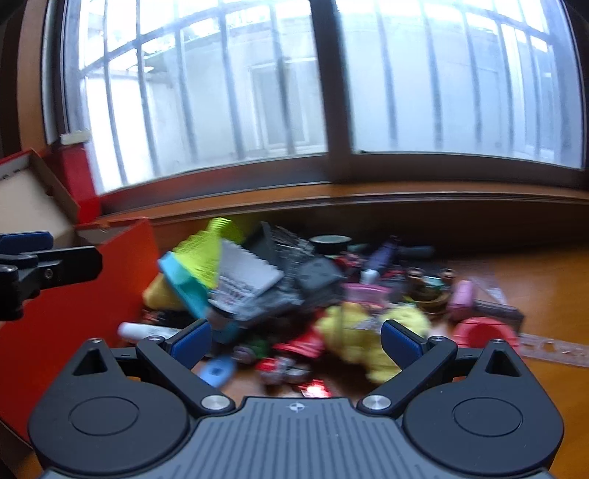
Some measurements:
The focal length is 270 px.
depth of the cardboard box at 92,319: 24 cm.
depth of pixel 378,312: 22 cm.
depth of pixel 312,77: 50 cm.
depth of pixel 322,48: 35 cm.
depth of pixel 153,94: 52 cm.
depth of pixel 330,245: 32 cm.
